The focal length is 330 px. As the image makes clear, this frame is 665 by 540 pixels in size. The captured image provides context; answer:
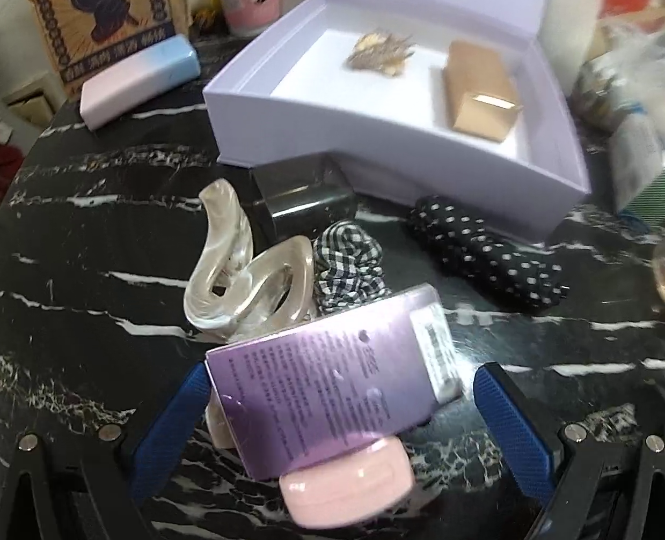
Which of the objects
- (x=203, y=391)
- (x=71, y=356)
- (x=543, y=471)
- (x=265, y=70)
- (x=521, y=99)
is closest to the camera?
(x=543, y=471)

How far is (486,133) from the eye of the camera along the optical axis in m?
0.213

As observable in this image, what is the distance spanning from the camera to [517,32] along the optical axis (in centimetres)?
22.3

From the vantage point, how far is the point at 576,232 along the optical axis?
192mm

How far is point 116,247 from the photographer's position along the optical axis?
17.8cm

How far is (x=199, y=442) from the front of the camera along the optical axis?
13.5 centimetres

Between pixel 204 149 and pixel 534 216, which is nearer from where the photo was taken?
pixel 534 216

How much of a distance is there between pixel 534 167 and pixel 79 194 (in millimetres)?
306

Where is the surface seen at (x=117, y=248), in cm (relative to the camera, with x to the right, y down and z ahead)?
(-13.8, -1.4, 17.8)

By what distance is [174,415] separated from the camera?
8.1cm

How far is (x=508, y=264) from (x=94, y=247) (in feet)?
0.823

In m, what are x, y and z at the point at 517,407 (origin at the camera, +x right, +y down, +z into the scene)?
(0.053, 0.040, 0.078)

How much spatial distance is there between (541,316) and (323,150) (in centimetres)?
15.9

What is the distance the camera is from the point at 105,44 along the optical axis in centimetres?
21.5

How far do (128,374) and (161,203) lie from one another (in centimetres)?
11.0

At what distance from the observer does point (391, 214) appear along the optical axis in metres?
0.191

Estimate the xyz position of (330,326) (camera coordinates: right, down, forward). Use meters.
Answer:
(-0.001, 0.019, 0.110)

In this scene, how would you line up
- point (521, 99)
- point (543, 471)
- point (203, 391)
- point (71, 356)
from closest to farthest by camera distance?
point (543, 471)
point (203, 391)
point (71, 356)
point (521, 99)

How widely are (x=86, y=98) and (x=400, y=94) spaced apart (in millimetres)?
283

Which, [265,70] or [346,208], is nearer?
[346,208]

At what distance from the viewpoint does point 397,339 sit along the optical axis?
0.362 ft

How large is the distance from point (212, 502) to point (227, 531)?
1.7 centimetres

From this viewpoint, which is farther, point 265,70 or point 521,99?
point 521,99
